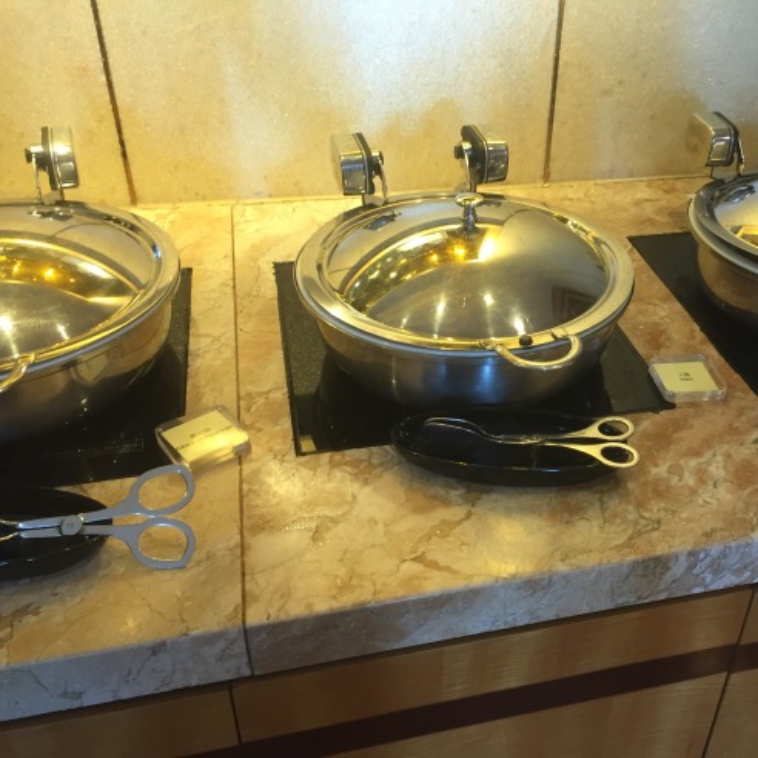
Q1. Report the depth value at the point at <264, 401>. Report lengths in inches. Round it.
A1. 63 inches

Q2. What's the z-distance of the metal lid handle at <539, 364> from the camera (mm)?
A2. 1456 millimeters

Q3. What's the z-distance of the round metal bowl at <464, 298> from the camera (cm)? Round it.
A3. 155 centimeters

